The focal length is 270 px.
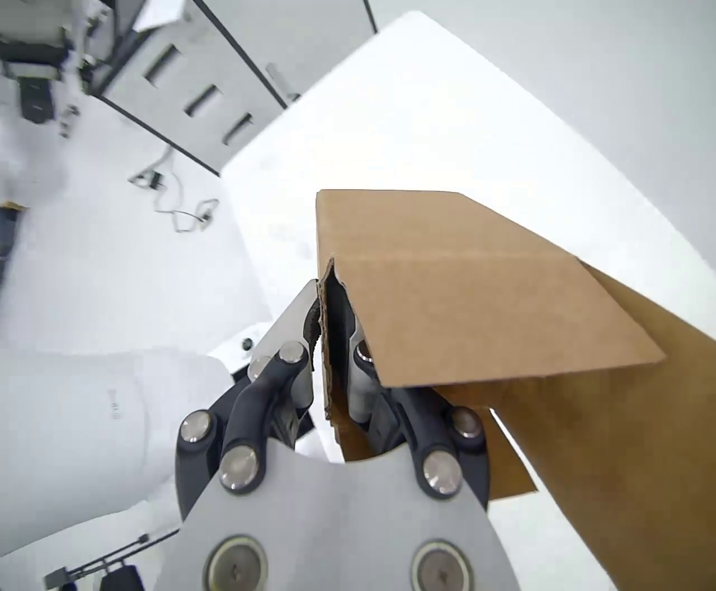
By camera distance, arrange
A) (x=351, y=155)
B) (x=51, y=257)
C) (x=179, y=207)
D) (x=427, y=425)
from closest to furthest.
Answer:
1. (x=427, y=425)
2. (x=351, y=155)
3. (x=179, y=207)
4. (x=51, y=257)

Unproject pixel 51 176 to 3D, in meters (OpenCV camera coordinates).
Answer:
(-2.897, -1.135, 2.485)

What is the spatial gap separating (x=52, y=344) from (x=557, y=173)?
3175 millimetres

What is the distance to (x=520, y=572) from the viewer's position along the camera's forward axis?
0.309 metres

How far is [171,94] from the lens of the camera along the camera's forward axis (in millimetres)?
710

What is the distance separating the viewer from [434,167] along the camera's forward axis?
18.09 inches

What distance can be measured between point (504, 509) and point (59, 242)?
341.5cm

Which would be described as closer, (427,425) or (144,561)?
(427,425)

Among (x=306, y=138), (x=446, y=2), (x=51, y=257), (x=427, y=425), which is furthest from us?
(x=51, y=257)

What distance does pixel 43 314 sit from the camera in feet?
7.028

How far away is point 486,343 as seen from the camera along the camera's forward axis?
67 millimetres

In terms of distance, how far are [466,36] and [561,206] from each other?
1.457 metres

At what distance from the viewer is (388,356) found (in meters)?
0.065

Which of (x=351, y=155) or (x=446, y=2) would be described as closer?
(x=351, y=155)

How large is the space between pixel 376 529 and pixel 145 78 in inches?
39.29

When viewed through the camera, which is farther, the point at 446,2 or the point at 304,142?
the point at 446,2

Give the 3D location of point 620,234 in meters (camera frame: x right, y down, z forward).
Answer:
(0.371, -0.075, 0.328)

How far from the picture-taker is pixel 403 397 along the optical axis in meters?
0.074

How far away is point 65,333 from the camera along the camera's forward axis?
78.60 inches

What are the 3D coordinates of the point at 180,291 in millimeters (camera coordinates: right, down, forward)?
(-980, 13, 1610)

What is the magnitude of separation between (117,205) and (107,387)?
7.728 ft

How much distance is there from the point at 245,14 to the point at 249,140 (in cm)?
35.5

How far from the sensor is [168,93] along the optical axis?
706mm
